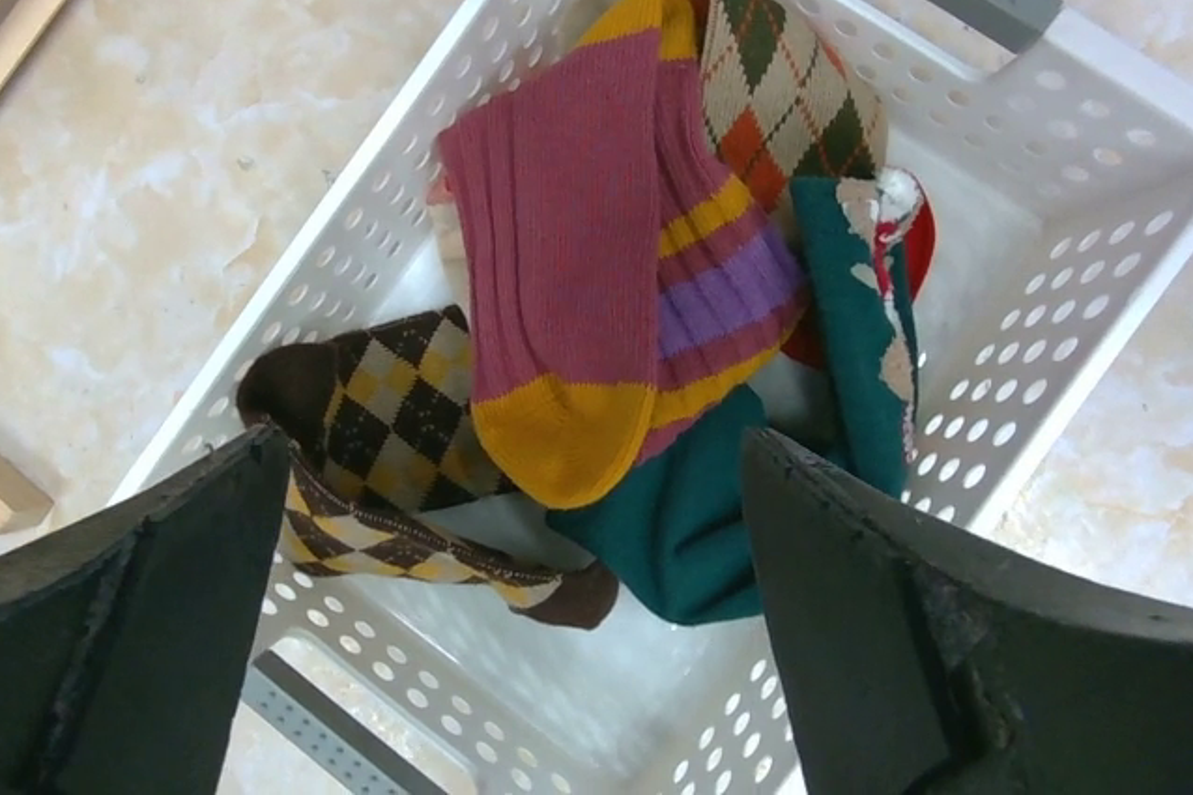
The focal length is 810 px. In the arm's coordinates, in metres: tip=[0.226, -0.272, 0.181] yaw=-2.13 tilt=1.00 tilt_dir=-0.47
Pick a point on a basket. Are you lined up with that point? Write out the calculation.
Basket: at (1072, 154)
Going straight down, the gripper lands at: (555, 449)
Offset right in the image ~ 0.164 m
Offset up in the image ~ 0.094 m
Image right, in the arm's axes = (cos(yaw), sin(yaw)) = (cos(-2.13), sin(-2.13)) = (-0.531, -0.848)
Image up, in the arm's axes = (-sin(yaw), cos(yaw)) = (0.848, -0.531)
Move = offset right * image right + offset up * image up = 0.164 * (-0.531, -0.848) + 0.094 * (0.848, -0.531) = (-0.007, -0.189) m
New position = tip + move = (0.226, -0.272) + (-0.007, -0.189) = (0.219, -0.461) m
Length of the move = sqrt((-0.007)**2 + (-0.189)**2) = 0.189 m
Lined up (within 0.02 m)? 0.189 >= 0.02, so no
